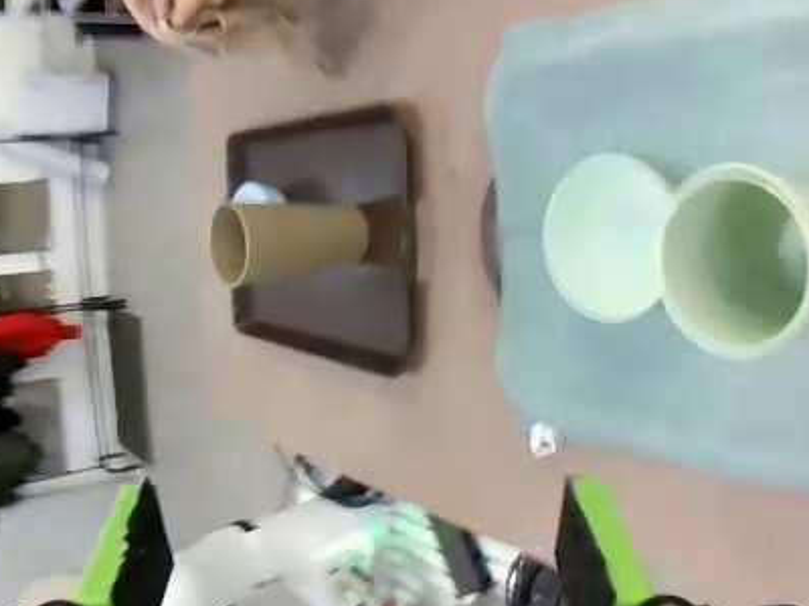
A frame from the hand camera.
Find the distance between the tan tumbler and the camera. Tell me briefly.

About 0.71 metres from the camera.

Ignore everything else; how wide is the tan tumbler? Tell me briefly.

0.07 metres

